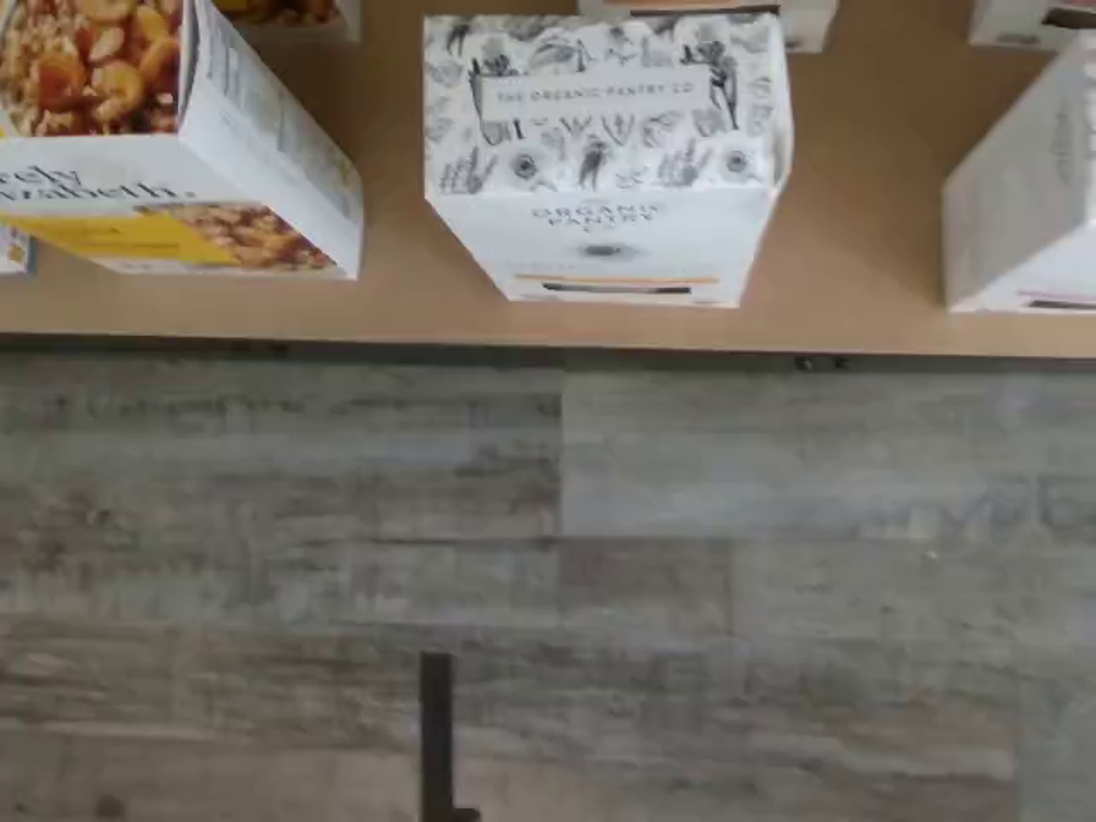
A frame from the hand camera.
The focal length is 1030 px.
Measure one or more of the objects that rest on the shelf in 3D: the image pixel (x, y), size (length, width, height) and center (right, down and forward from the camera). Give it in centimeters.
1. white patterned box: [648, 160], [12.2, 6.4, 19.2], [2.8, -9.0, 43.6] cm

